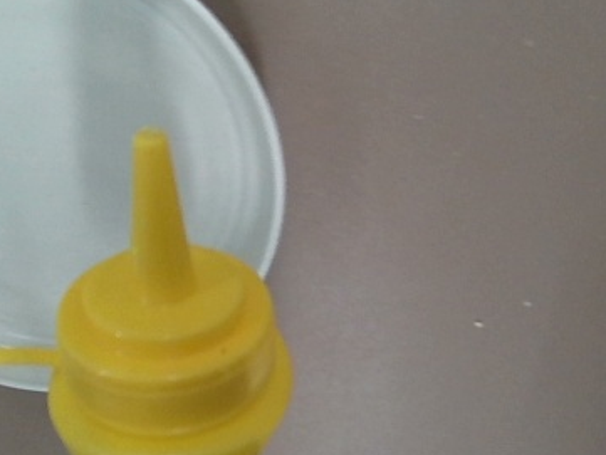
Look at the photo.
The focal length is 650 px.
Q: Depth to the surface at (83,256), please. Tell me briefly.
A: Looks like 28.7 centimetres.
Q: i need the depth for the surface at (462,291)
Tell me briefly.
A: That's 31.6 centimetres.
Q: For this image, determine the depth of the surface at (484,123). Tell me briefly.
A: That's 28.2 centimetres.
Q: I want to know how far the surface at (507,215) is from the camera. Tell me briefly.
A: Depth: 30.1 centimetres.
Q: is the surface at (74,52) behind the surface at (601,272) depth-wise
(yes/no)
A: No
